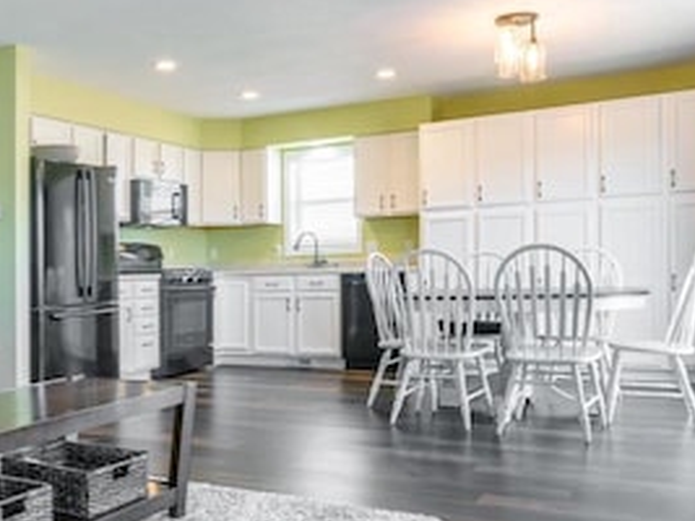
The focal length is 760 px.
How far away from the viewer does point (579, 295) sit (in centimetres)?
407

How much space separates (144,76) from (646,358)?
177 inches

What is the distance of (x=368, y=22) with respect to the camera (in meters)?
4.86

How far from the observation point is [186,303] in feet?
22.0

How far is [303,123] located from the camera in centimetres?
754

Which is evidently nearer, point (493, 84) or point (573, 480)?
point (573, 480)

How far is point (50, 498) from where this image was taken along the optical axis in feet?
7.28

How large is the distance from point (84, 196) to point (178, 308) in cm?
162

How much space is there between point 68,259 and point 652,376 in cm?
443

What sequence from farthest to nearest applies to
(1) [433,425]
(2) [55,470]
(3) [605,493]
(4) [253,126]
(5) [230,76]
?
(4) [253,126] → (5) [230,76] → (1) [433,425] → (3) [605,493] → (2) [55,470]

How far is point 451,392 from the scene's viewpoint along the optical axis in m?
5.47

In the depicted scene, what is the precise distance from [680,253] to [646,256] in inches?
8.8

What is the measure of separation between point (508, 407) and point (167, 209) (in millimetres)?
3960

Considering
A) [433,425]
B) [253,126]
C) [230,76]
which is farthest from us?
[253,126]

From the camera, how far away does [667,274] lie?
6.03m

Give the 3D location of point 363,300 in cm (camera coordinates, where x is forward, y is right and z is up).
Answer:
(675, 10, -36)

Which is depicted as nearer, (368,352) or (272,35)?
(272,35)

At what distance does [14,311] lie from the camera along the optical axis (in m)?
4.94

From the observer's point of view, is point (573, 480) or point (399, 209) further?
point (399, 209)

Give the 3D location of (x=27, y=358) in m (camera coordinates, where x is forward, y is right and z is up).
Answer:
(4.99, -2.23, -0.68)

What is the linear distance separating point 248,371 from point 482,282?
218 centimetres

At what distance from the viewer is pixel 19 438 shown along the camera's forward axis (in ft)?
6.48

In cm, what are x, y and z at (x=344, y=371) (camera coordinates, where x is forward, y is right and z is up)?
(677, -6, -98)
